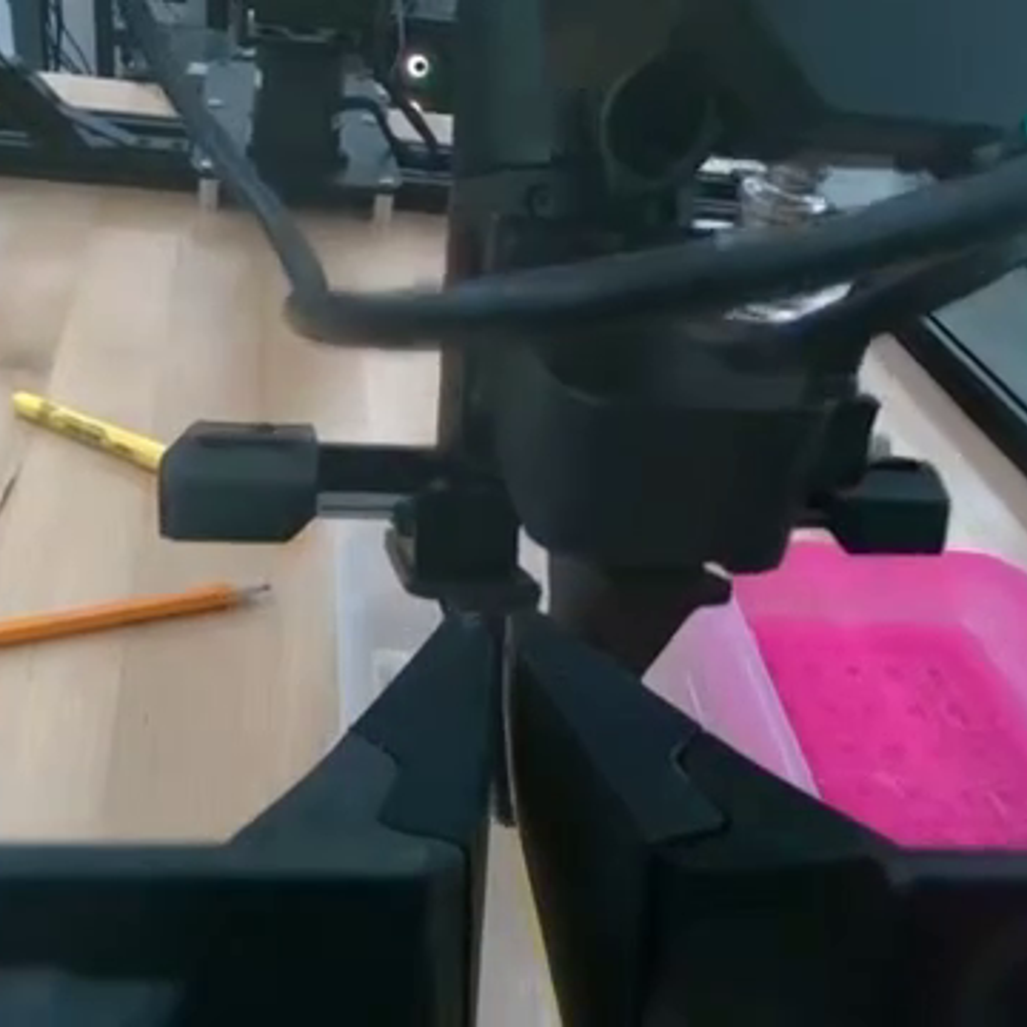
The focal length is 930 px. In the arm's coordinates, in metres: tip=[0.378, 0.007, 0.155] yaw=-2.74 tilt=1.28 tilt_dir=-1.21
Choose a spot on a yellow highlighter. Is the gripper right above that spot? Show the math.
Yellow highlighter: at (35, 409)
Where the gripper would land: below the picture
Gap right in the picture ≈ -0.152 m
Gap up in the picture ≈ 0.254 m
Picture right, in the arm's axes = (cos(yaw), sin(yaw)) = (cos(-2.74), sin(-2.74)) = (-0.920, -0.391)
Picture up, in the arm's axes = (-sin(yaw), cos(yaw)) = (0.391, -0.920)
Move = gap right · picture right + gap up · picture up = -0.152 · (-0.920, -0.391) + 0.254 · (0.391, -0.920) = (0.239, -0.174) m
New position = tip + move = (0.378, 0.007) + (0.239, -0.174) = (0.617, -0.167) m
Length of the move = √(0.239² + (-0.174)²) = 0.296 m
Lined up (within 0.02 m)? 0.296 ≥ 0.02, so no
